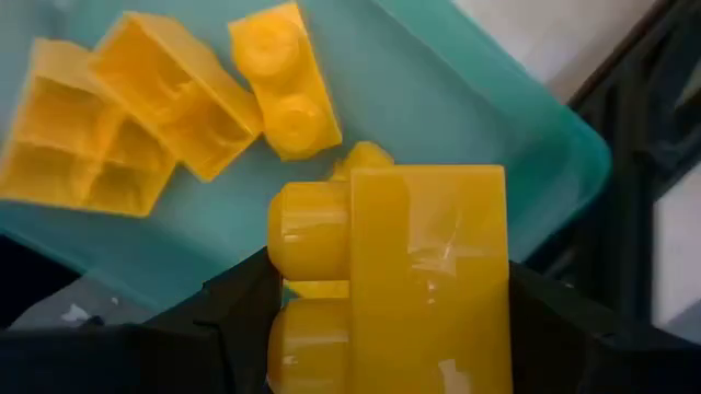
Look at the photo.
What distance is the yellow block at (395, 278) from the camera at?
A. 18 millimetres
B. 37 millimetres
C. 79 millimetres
C.
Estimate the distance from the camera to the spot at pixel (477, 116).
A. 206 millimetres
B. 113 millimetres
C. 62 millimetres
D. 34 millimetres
A.
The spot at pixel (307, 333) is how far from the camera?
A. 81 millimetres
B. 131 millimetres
A.
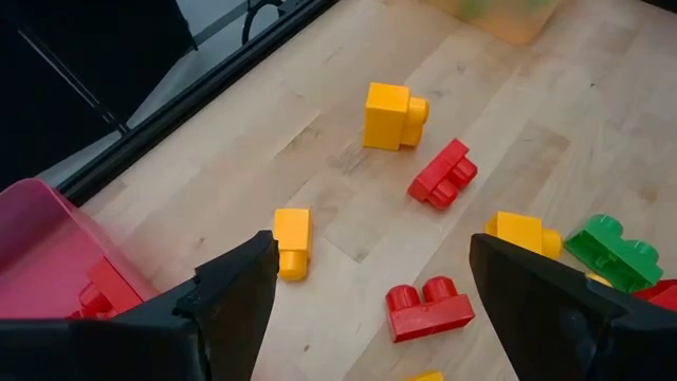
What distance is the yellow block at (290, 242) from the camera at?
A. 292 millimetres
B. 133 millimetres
A.
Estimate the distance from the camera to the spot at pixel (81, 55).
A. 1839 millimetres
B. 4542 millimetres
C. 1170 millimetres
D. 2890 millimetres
C.
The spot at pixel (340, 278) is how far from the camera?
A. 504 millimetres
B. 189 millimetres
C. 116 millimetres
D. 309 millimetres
D.
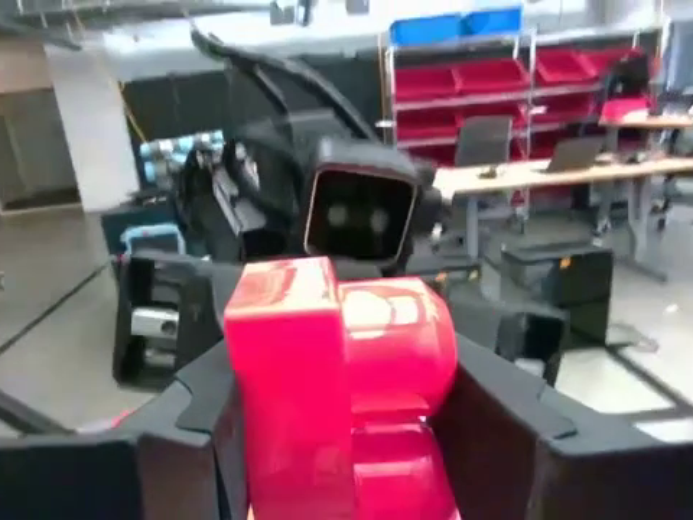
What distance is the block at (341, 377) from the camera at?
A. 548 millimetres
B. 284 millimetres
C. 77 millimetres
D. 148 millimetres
C.
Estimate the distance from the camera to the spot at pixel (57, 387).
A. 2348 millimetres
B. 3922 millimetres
A.
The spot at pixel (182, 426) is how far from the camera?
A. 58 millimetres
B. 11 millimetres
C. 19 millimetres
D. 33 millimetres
A.
